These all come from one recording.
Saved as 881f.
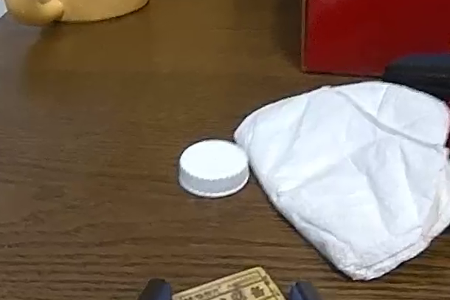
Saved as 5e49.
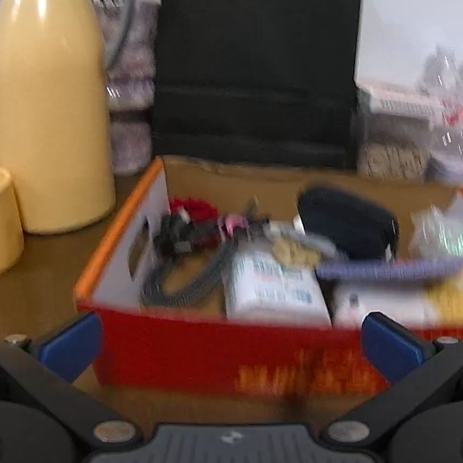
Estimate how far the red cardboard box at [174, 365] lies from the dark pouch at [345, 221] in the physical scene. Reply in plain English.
Straight-line distance, the dark pouch at [345, 221] to the red cardboard box at [174, 365]: 5 in.

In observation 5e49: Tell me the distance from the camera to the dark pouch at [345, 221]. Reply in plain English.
In camera coordinates, the dark pouch at [345, 221] has a depth of 10 in.

